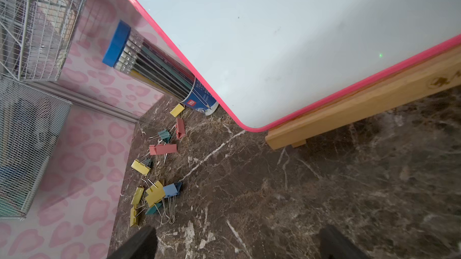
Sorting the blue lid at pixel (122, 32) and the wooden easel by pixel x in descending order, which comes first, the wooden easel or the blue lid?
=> The wooden easel
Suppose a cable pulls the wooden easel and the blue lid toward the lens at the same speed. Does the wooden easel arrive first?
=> Yes
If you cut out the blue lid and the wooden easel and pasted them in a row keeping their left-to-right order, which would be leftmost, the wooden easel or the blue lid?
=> The blue lid
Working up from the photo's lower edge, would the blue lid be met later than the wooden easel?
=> Yes
